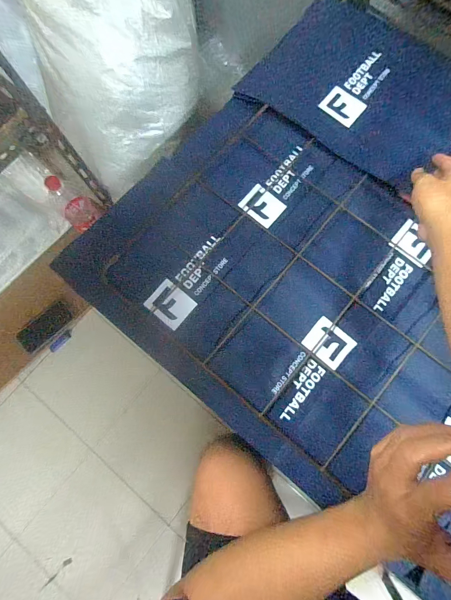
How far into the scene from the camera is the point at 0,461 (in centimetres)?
93.8

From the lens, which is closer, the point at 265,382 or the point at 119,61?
the point at 265,382

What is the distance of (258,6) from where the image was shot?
2.665 feet

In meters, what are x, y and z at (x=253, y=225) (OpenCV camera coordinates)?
(0.042, -0.112, 0.447)

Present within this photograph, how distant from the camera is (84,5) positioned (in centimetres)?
57.9

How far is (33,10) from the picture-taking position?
0.60 metres

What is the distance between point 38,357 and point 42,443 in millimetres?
358

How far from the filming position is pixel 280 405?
1.319 ft

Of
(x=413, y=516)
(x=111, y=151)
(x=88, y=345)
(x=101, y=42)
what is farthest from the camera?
(x=88, y=345)

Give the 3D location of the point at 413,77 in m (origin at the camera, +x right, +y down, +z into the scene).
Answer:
(0.303, -0.359, 0.485)

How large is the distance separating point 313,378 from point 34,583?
100.5 cm

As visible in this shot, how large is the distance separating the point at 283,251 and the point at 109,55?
596 mm

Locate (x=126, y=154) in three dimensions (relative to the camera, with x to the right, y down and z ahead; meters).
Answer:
(-0.258, -0.377, 0.760)

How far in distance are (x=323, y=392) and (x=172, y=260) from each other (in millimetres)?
287

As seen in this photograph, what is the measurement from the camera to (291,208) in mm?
467

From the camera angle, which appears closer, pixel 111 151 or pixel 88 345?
pixel 111 151

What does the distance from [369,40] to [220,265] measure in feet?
1.53

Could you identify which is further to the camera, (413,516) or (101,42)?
(101,42)

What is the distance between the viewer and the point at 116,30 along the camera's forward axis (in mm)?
604

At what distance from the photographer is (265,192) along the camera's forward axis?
0.47 meters

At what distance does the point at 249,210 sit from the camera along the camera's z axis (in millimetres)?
456

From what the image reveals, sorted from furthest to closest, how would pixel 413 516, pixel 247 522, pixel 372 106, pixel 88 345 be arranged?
pixel 88 345 → pixel 372 106 → pixel 247 522 → pixel 413 516

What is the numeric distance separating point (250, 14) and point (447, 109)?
660 mm
